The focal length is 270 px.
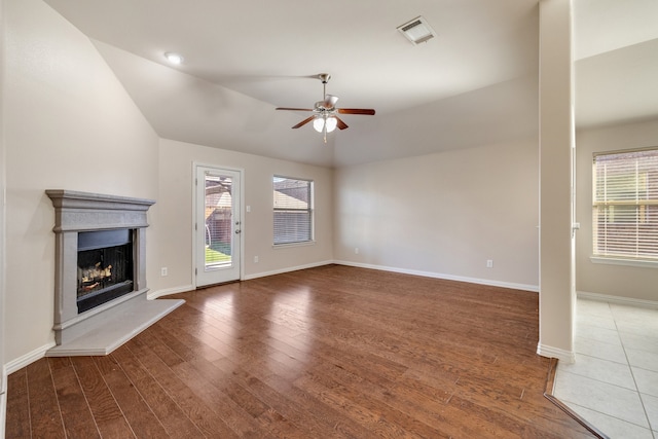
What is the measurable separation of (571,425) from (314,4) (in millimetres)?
3348

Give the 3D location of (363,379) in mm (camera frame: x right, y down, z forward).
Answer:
(250, 1163, 1988)

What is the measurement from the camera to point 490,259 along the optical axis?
4.72 meters

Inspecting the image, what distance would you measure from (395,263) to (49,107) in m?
5.57

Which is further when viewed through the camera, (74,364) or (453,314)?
(453,314)

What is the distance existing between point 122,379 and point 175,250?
2535 millimetres

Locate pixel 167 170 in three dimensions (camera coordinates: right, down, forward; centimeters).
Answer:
(-248, -76, 420)

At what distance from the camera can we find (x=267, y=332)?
9.23 feet

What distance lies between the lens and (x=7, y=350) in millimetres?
2049

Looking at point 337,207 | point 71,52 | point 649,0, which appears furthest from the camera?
point 337,207

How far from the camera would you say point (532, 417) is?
1.60 metres

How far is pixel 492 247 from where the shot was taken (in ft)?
15.4

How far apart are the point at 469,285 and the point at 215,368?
13.8 ft

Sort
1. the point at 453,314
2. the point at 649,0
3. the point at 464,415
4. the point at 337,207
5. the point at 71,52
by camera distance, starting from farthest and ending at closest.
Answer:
1. the point at 337,207
2. the point at 453,314
3. the point at 71,52
4. the point at 649,0
5. the point at 464,415

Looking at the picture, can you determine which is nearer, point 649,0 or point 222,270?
point 649,0

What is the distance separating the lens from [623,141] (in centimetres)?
372

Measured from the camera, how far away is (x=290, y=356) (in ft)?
7.67

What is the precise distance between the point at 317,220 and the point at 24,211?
16.2 ft

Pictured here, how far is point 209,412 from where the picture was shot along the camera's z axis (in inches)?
65.1

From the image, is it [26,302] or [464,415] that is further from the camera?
[26,302]

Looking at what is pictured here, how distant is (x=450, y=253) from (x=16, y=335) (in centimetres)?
560

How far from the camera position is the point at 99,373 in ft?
6.84

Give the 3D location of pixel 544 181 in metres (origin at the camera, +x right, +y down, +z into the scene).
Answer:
(1.78, -0.31, 2.27)
